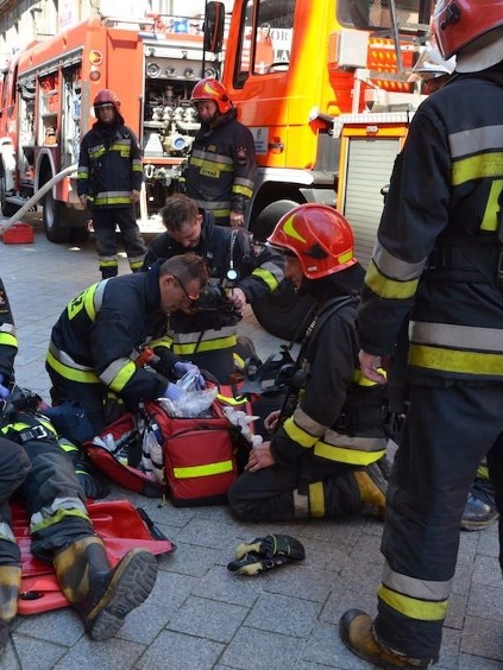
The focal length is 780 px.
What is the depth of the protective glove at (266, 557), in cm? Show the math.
Edges: (227, 567), (301, 543)
True size ≈ 30.8 cm
Size in the image = √((301 - 227)² + (567 - 543)²) = 78 px
Distance = focal length × true size / size in the image = 780 × 30.8 / 78 = 308.0 cm
